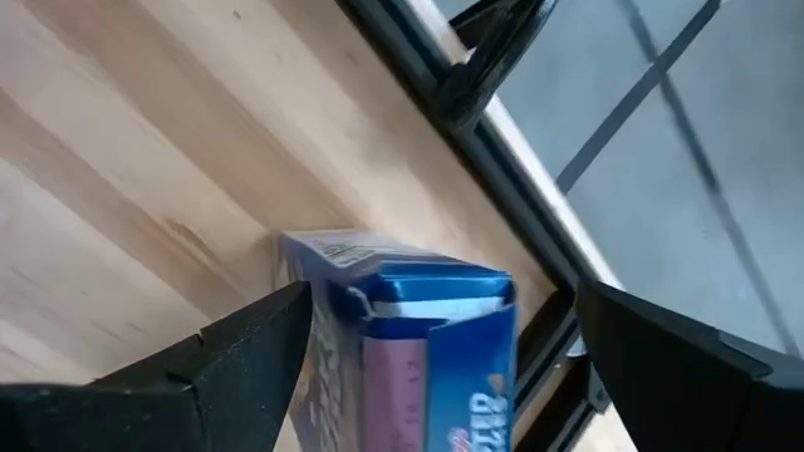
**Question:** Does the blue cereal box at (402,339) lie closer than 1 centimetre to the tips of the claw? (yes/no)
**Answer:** no

